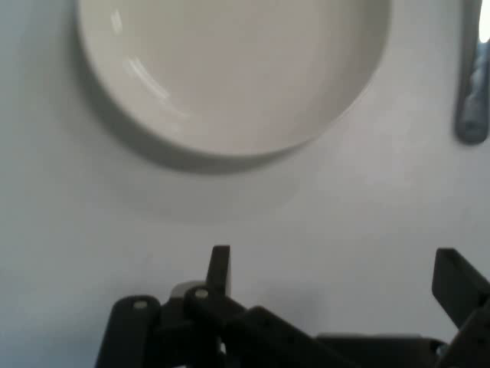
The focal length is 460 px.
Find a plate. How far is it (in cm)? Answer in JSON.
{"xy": [230, 69], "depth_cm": 28.4}
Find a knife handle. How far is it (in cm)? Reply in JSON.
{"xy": [474, 84], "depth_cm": 29.8}
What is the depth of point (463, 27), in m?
0.311
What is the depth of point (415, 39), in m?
0.309
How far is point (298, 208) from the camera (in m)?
0.288
